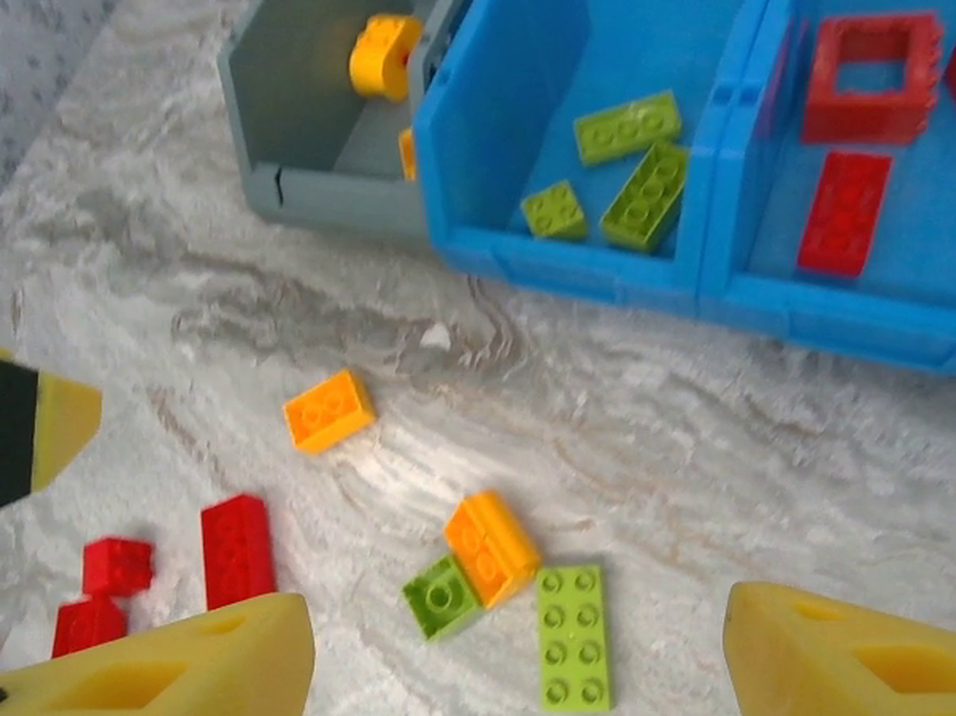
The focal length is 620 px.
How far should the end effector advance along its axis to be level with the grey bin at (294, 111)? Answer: approximately 392 mm
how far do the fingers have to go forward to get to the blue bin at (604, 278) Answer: approximately 240 mm
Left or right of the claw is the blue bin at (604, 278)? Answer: right
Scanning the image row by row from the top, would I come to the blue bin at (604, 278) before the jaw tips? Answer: yes
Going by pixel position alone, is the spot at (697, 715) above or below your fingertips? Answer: below
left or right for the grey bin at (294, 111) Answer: left
